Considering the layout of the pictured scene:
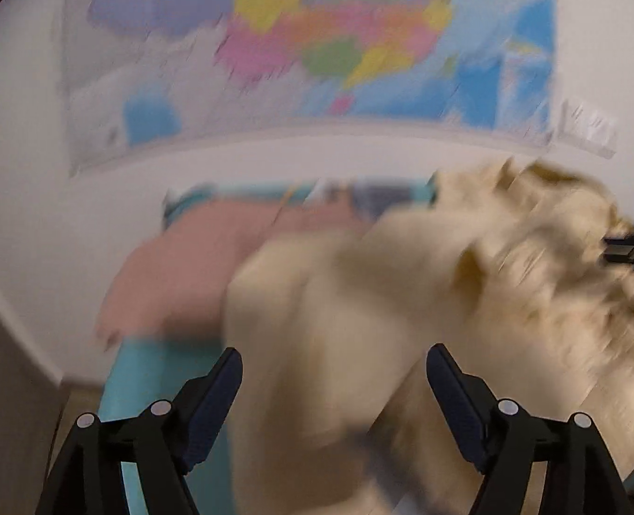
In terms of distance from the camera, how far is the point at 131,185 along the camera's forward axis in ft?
1.724

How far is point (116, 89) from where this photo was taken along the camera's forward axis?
39.5 centimetres

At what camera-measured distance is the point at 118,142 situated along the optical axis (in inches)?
18.40

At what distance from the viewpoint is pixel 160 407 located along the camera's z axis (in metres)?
0.070

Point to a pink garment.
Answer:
(181,271)

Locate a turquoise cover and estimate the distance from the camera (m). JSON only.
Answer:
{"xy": [125, 397], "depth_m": 0.252}

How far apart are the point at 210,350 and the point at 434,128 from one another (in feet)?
1.620

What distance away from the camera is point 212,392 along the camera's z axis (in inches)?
3.29

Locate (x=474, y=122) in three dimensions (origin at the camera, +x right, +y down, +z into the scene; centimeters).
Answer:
(28.4, -25.5, 43.5)

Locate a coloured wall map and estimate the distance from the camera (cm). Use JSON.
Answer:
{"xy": [313, 37], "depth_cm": 36.3}

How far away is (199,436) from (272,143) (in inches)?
19.39

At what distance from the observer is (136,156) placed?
19.25 inches

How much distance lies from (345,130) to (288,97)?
11.4 centimetres

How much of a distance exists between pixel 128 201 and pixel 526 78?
861mm

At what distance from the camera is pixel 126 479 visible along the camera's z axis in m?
0.175

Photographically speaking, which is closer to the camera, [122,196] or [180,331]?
[180,331]

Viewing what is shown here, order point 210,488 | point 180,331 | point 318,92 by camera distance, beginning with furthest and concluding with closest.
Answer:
1. point 318,92
2. point 180,331
3. point 210,488

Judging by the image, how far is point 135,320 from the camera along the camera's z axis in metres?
0.308

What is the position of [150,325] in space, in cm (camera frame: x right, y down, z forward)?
(-20.8, 8.1, 31.0)

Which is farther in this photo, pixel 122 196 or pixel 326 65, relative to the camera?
pixel 122 196
